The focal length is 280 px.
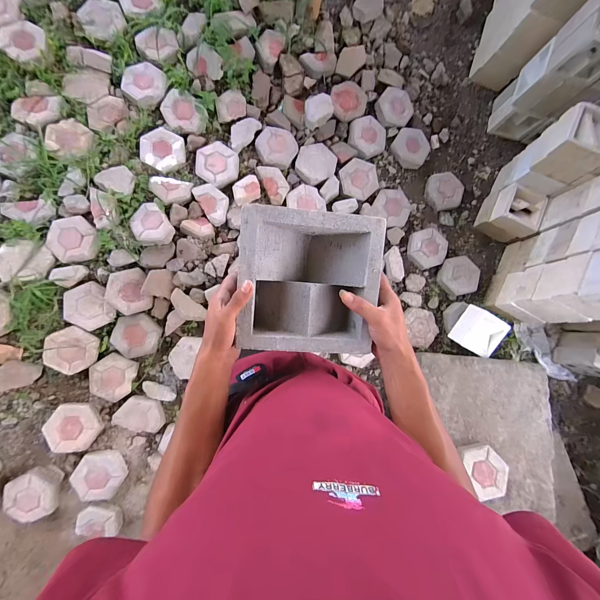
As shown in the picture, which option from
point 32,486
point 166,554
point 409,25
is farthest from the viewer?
point 409,25

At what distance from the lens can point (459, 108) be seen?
5.329 feet

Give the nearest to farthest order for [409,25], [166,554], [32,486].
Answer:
[166,554] < [32,486] < [409,25]

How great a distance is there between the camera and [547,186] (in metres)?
1.341

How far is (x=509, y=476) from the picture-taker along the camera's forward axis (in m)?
1.277

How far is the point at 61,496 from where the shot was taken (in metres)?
1.250

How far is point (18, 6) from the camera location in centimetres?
135.8

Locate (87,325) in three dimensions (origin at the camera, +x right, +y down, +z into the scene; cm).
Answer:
(-95.7, 11.3, 127.8)

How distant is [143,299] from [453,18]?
87.79 inches

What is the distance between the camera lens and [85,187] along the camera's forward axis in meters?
1.305

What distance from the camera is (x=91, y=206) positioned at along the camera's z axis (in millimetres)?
1281

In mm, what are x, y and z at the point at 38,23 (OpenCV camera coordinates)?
(-1256, -1326, 1361)

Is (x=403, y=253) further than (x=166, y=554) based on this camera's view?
Yes

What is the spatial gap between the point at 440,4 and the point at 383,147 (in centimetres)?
88.7

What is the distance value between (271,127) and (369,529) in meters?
1.633

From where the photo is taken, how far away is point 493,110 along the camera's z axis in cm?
158.9

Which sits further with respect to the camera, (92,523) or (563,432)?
(563,432)

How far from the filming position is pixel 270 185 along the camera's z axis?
1.407m

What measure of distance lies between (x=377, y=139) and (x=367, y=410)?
1.589m

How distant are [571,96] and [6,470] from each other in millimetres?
3004

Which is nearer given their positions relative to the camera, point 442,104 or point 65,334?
point 65,334

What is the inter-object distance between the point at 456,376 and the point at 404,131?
50.75 inches

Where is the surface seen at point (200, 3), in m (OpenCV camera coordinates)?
(-0.505, -1.504, 1.439)
